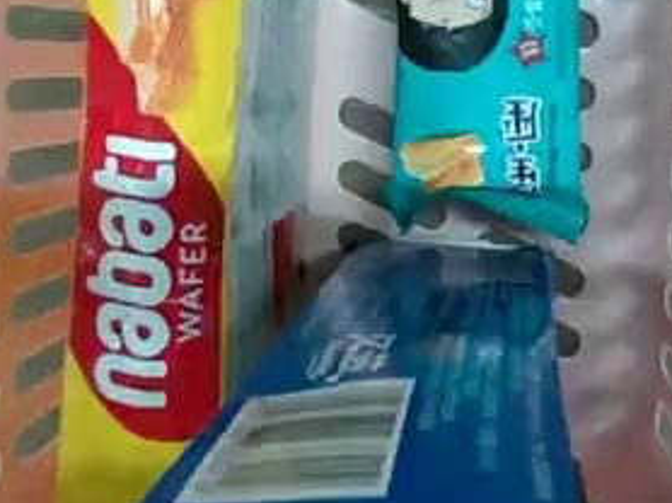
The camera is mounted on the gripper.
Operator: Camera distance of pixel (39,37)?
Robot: 9.1 in
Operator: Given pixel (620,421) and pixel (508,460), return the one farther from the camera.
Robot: pixel (620,421)
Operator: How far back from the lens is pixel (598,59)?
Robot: 10.0 in
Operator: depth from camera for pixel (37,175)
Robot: 9.3 in
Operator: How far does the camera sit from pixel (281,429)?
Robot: 5.2 in
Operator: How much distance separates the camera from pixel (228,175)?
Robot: 7.3 in
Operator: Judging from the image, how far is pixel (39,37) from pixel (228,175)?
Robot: 3.0 in
